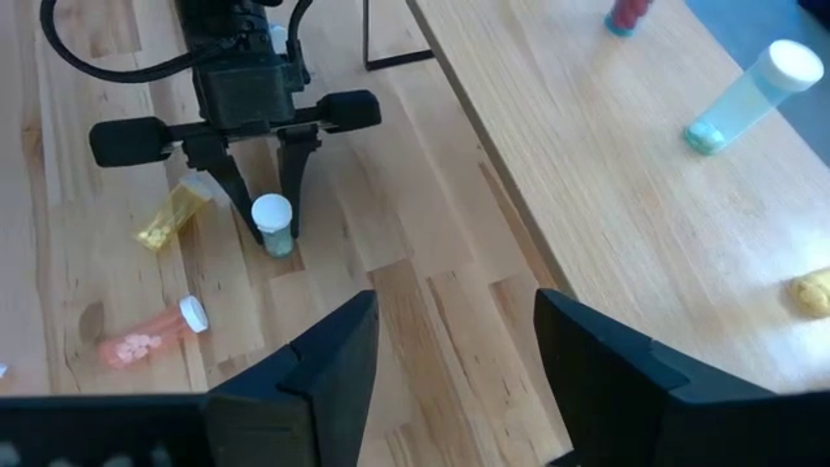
Centring the white cap seen at column 272, row 206 horizontally in the photo means moving it to the right.
With respect to the pink bottle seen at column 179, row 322, the fingertips show up on the right side of the frame.
Vertical direction of the white cap seen at column 272, row 206 from the pink bottle in the frame: up
